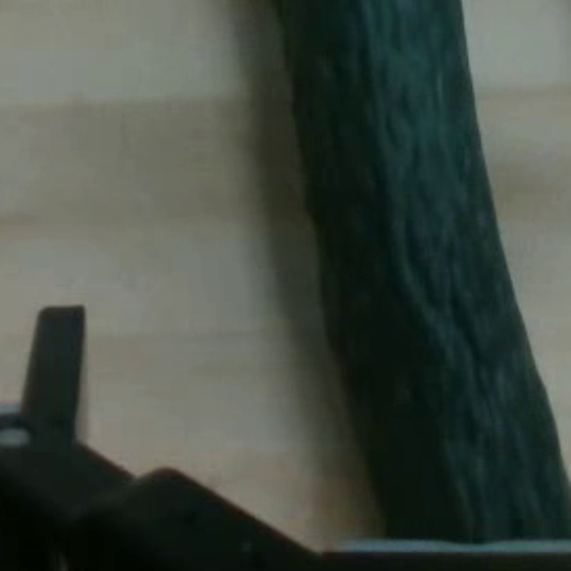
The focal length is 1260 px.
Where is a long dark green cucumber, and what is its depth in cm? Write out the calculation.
Location: (450, 410)
Edges: (293, 99), (467, 63)
Apparent size = √((467 - 293)² + (99 - 63)²) = 178 px
Physical size ≈ 3.3 cm
Distance from the camera = focal length · physical size / apparent size = 1260 · 3.3 / 178 = 23.4 cm
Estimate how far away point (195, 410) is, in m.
0.25
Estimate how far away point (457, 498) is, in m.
0.22
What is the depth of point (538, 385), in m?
0.23
